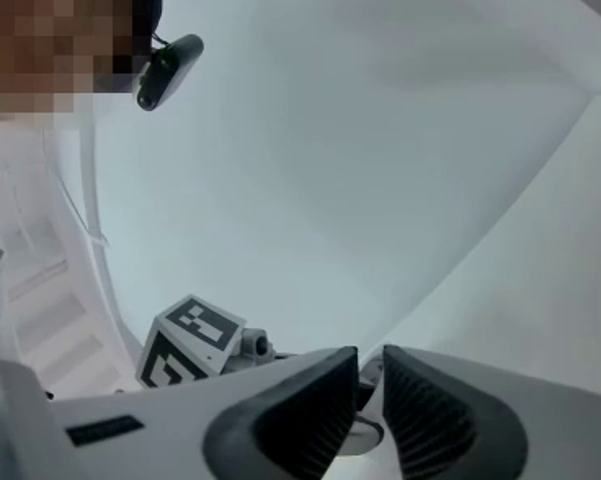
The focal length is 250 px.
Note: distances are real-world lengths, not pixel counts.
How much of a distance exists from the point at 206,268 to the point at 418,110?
28.41 inches

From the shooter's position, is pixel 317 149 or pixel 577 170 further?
pixel 317 149

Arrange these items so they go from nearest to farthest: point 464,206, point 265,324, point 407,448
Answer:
point 407,448, point 464,206, point 265,324

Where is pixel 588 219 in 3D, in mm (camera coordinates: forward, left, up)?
(124, -251, 16)

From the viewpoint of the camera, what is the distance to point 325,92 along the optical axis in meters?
0.38

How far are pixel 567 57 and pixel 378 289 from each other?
0.49 metres

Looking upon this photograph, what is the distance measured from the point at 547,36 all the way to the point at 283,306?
735 mm

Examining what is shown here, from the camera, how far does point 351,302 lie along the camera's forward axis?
1.713 feet

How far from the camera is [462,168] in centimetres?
30.3

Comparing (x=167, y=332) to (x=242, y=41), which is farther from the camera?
(x=242, y=41)

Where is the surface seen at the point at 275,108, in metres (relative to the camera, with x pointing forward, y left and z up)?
(0.443, 0.057, 0.247)

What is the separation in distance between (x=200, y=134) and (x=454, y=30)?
57.2 cm

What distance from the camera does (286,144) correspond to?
460mm

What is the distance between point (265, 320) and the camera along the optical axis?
28.43 inches

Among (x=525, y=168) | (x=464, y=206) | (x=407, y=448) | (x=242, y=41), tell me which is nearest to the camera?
(x=407, y=448)

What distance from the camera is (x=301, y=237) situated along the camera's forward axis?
52.6 centimetres

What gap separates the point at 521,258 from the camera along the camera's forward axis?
20.6cm

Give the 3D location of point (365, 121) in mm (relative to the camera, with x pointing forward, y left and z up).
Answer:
(360, -96, 191)

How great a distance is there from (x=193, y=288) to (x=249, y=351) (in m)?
0.76

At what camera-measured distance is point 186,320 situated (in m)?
0.20

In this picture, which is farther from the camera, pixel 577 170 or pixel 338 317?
pixel 338 317

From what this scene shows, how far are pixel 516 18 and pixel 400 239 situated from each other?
0.38 m

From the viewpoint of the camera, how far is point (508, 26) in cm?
17.9
